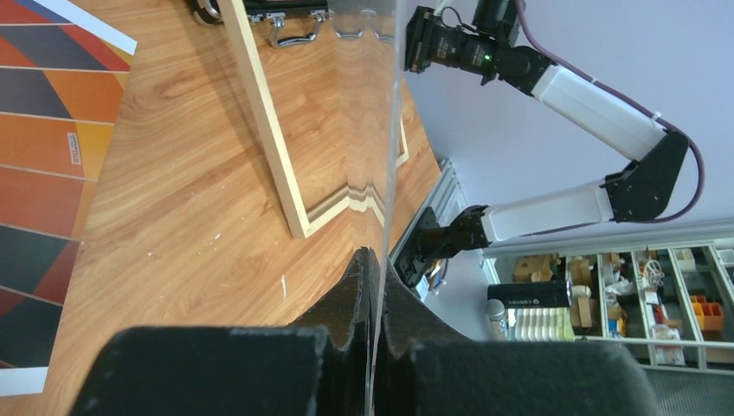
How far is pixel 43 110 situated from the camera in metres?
0.28

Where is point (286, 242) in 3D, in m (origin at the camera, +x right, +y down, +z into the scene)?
(-0.109, 0.038, 0.468)

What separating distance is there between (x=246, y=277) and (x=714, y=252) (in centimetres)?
537.2

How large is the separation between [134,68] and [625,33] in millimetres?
793

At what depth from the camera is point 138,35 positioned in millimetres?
351

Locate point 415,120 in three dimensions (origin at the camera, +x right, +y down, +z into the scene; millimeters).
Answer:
(91, -202, 830)

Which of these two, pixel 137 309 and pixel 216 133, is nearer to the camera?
pixel 137 309

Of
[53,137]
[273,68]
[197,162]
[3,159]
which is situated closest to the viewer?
[3,159]

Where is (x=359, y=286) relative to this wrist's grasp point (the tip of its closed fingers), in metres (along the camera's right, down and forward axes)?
(-0.002, 0.003, -0.049)

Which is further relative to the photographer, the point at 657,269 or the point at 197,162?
the point at 657,269

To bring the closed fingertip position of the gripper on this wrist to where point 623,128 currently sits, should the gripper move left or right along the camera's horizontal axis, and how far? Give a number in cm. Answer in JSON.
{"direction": "right", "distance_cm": 33.9}

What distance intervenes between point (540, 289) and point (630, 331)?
387.0 cm

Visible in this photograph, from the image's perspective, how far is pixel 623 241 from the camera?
0.92 m

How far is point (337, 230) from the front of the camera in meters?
0.55

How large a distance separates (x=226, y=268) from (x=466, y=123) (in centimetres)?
68.9

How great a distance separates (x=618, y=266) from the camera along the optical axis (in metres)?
4.54

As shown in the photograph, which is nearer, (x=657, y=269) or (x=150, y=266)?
(x=150, y=266)

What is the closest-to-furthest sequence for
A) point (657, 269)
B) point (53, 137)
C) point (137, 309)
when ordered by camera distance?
1. point (53, 137)
2. point (137, 309)
3. point (657, 269)

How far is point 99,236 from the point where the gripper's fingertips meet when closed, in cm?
27.0

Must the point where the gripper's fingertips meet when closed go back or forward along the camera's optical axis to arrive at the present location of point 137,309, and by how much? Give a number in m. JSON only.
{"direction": "forward", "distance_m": 0.167}

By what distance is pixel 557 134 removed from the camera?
837 mm

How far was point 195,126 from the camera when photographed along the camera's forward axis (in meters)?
0.39

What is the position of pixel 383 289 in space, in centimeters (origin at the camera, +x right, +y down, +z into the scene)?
(0.2, 2.0, 9.9)

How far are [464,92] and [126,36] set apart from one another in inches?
27.09

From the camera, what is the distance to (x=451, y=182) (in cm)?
95.3

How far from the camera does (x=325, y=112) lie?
0.57 m

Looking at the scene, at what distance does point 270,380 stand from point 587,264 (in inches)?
212.16
